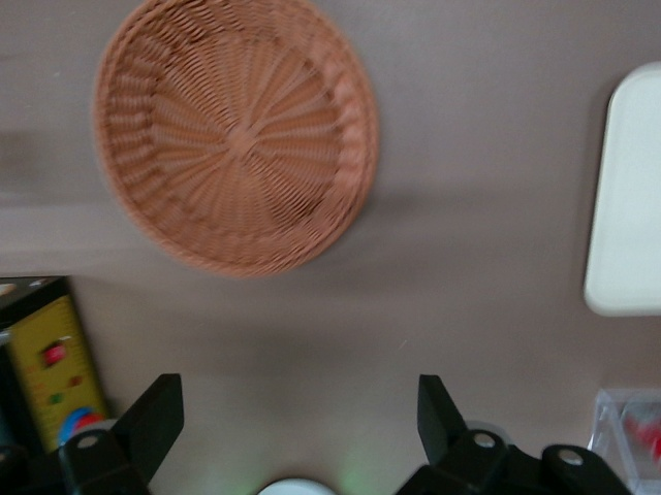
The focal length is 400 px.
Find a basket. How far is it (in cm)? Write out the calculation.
Position in the image: (234, 108)
Edge pixels: (97, 138), (377, 138)
Apparent size = 377 - 97 = 280 px
True size ≈ 29.1 cm
Depth = focal length * true size / apparent size = 400 * 29.1 / 280 = 41.6 cm
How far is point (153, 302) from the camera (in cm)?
54.3
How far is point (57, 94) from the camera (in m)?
0.463
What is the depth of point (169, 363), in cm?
57.4
